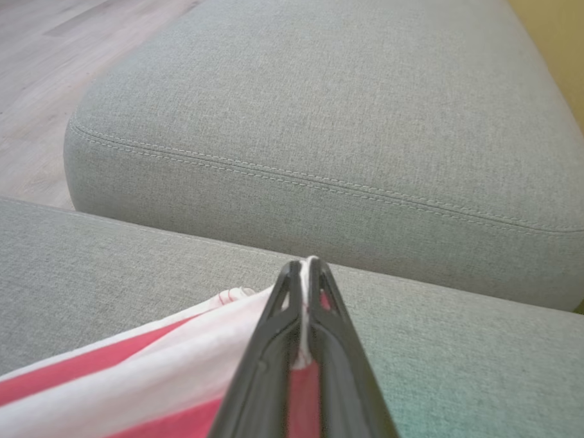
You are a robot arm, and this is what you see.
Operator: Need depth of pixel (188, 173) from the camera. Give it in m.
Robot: Somewhere near 0.286m.
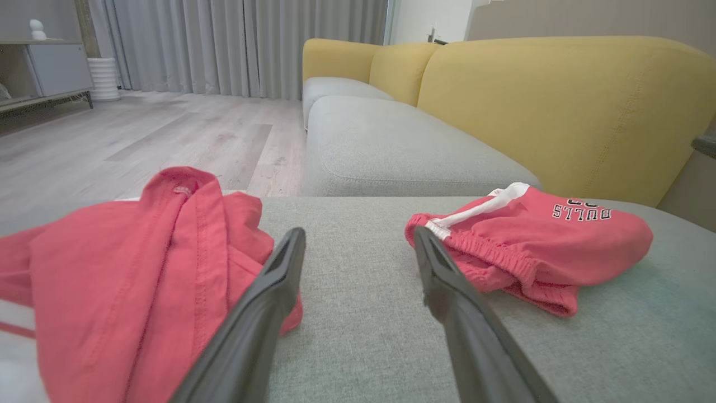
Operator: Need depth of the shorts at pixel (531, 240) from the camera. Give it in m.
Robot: Somewhere near 0.219m.
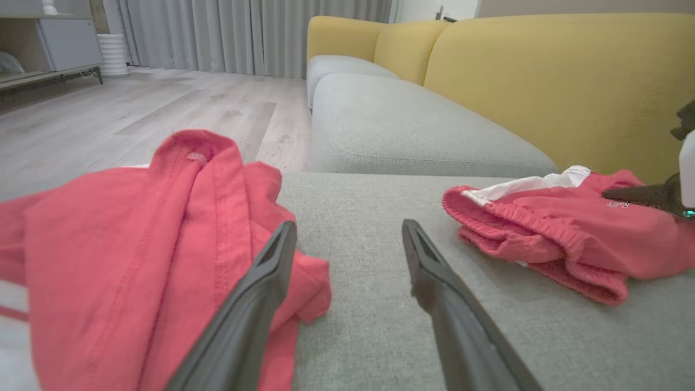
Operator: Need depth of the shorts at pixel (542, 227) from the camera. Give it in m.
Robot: Somewhere near 0.182m.
